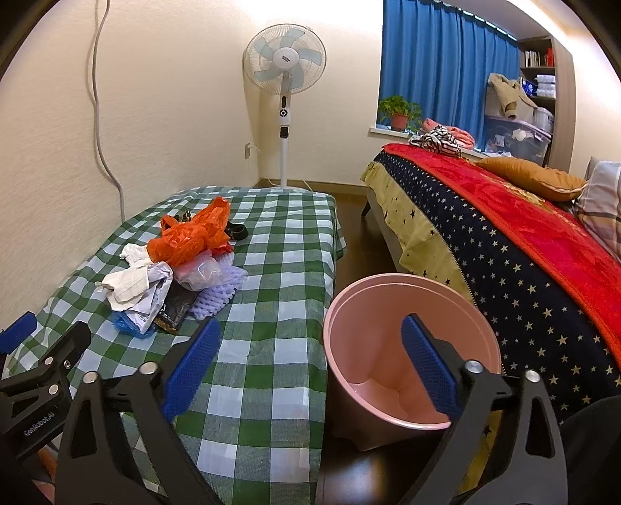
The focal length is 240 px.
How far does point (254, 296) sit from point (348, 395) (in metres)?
0.17

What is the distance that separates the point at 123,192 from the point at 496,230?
29.08 inches

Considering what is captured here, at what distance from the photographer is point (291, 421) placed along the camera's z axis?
6.40 inches

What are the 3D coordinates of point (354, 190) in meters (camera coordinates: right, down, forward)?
(0.319, -0.469, 1.659)

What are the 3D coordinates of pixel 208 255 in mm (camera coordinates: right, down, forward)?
(-127, 1, 279)

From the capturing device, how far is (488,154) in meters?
1.67

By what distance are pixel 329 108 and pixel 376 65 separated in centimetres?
45.9

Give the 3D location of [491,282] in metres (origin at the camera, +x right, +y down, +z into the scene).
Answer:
(0.265, 0.040, 0.273)

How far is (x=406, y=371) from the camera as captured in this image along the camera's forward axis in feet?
1.37

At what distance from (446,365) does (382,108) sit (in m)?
1.88

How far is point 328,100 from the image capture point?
130.6 cm

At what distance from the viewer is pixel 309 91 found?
1272 mm

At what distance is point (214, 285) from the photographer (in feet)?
0.85

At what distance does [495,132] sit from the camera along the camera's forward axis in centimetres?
157.9

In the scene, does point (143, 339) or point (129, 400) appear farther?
point (143, 339)

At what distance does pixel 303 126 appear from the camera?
1409 mm

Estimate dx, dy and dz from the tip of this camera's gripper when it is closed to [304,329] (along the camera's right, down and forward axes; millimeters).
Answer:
(-6, 43, 118)

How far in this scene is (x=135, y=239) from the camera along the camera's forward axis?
1.262ft

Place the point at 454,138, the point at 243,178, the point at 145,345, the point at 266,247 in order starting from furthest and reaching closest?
the point at 243,178
the point at 454,138
the point at 266,247
the point at 145,345

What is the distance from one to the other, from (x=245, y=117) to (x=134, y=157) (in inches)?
35.52

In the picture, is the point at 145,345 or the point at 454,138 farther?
the point at 454,138

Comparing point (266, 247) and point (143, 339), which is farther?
point (266, 247)

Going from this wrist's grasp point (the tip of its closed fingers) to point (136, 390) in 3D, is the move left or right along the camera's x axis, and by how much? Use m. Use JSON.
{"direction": "left", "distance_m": 0.055}

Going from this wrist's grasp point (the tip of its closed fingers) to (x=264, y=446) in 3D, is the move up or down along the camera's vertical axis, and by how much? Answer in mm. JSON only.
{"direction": "down", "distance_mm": 115}

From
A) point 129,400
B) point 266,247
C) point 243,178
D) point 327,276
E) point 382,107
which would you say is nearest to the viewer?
point 129,400

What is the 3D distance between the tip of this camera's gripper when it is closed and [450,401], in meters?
0.09
